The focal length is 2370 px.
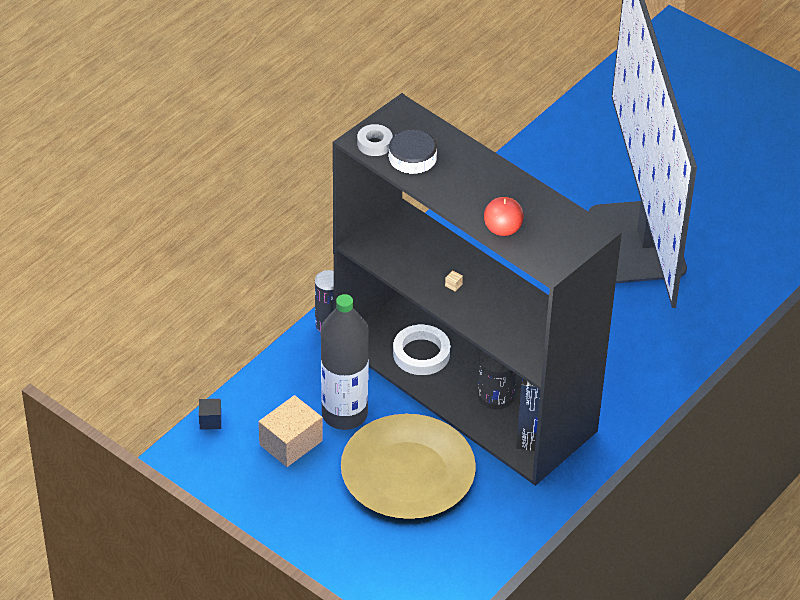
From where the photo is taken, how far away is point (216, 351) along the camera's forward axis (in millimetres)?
5413

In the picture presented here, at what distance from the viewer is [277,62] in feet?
20.006

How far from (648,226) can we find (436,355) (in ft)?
1.720

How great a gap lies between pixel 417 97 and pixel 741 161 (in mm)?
1242

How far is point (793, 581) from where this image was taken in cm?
499.5

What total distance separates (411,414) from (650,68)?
80.6cm

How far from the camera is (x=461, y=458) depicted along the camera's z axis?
173.70 inches

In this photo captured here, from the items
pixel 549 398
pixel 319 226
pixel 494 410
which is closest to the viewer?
pixel 549 398

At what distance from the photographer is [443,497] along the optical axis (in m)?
4.354

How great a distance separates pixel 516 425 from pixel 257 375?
511 mm

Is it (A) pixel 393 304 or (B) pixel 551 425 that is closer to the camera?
(B) pixel 551 425

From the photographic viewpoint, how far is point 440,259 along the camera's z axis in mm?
4408

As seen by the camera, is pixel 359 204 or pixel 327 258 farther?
pixel 327 258

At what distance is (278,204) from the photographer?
18.840ft

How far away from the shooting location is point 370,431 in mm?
4449

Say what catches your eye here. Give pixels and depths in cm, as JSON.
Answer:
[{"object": "cube", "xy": [210, 413], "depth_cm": 444.4}]

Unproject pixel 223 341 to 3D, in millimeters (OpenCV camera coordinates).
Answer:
(-405, 95, 5434)

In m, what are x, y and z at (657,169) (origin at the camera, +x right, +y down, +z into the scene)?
(0.495, -0.251, 4.552)
